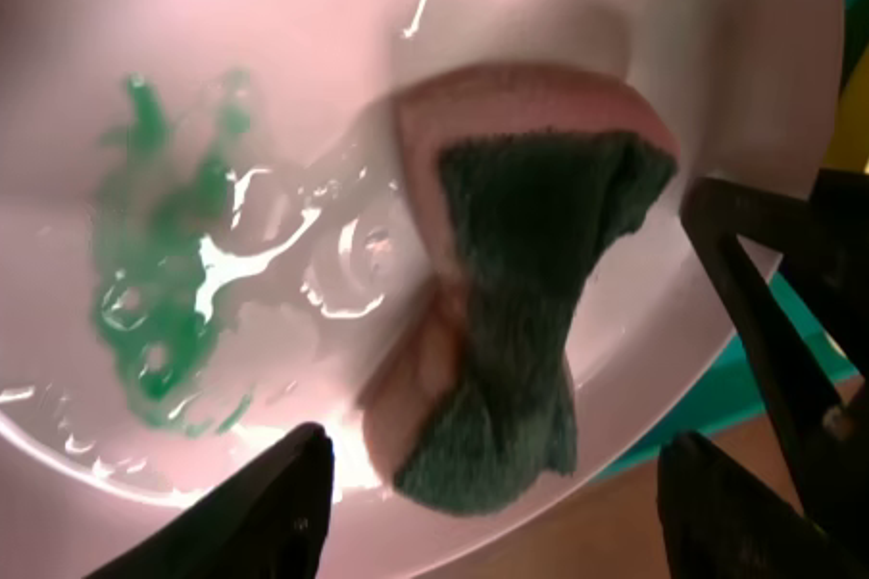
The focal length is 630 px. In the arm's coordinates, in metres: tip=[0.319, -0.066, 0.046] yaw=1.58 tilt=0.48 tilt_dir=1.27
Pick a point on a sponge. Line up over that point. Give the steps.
Sponge: at (525, 272)
Where the gripper would land: (391, 277)
Offset right in the image ~ 0.016 m
Offset up in the image ~ 0.016 m
Image right, in the arm's axes = (cos(yaw), sin(yaw)) = (cos(1.58), sin(1.58)) = (-0.009, 1.000)
Image up, in the arm's axes = (-sin(yaw), cos(yaw)) = (-1.000, -0.009)
Move = offset right * image right + offset up * image up = 0.016 * (-0.009, 1.000) + 0.016 * (-1.000, -0.009) = (-0.016, 0.016) m
Goal = tip + move = (0.319, -0.066) + (-0.016, 0.016) = (0.303, -0.050) m
Distance to move = sqrt((-0.016)**2 + 0.016**2) = 0.023 m
Already lined up (within 0.02 m)? 0.023 >= 0.02, so no
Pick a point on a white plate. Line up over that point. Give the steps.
White plate: at (266, 79)
Where the gripper would land: (391, 277)
Offset right in the image ~ -0.017 m
Offset up in the image ~ 0.046 m
Image right, in the arm's axes = (cos(yaw), sin(yaw)) = (cos(1.58), sin(1.58)) = (-0.009, 1.000)
Image up, in the arm's axes = (-sin(yaw), cos(yaw)) = (-1.000, -0.009)
Move = offset right * image right + offset up * image up = -0.017 * (-0.009, 1.000) + 0.046 * (-1.000, -0.009) = (-0.046, -0.017) m
Goal = tip + move = (0.319, -0.066) + (-0.046, -0.017) = (0.273, -0.083) m
Distance to move = sqrt((-0.046)**2 + (-0.017)**2) = 0.049 m
Already lined up (within 0.02 m)? 0.049 >= 0.02, so no
